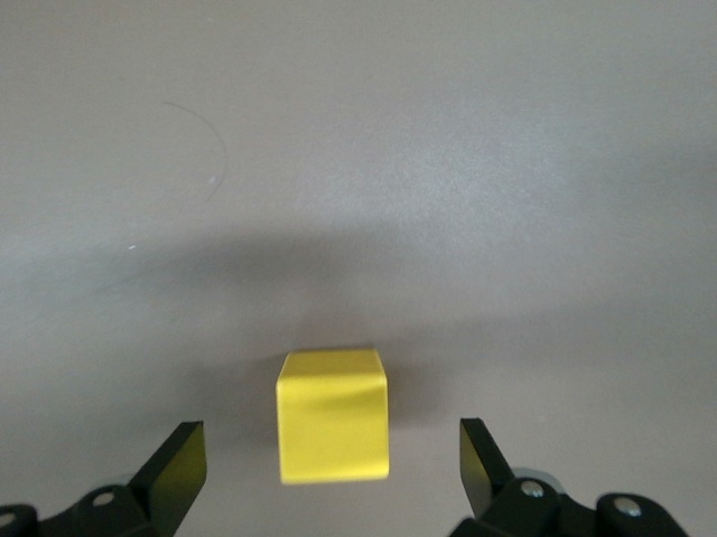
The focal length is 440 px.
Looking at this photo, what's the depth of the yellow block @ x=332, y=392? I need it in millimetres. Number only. 193
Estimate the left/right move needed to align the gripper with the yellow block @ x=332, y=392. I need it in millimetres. 2 left
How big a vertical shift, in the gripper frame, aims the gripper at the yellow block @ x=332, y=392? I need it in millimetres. 2 up
